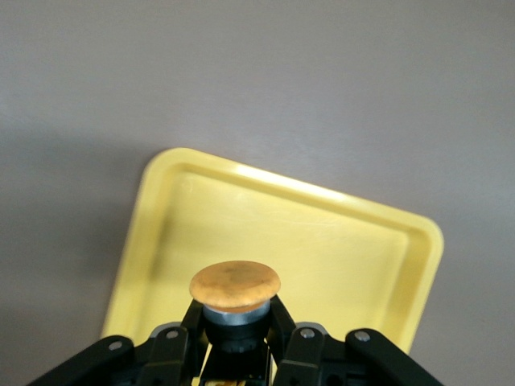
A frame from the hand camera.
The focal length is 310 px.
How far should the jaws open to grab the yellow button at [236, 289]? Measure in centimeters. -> Approx. 3.7 cm
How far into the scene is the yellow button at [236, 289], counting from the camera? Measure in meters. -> Approx. 0.122 m
